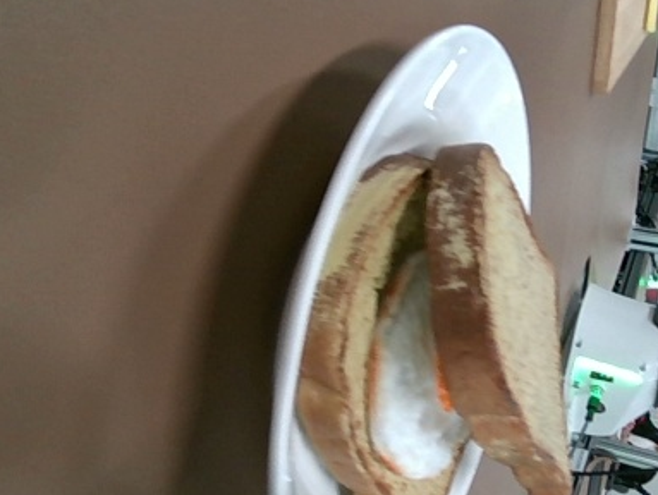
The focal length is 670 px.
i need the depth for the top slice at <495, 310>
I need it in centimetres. 20
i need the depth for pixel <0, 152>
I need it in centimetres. 12
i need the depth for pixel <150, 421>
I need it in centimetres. 17
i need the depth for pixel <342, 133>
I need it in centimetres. 23
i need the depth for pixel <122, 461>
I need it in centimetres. 16
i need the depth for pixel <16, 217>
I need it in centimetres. 13
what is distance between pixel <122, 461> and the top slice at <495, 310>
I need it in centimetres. 11
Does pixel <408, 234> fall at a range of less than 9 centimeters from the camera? nope
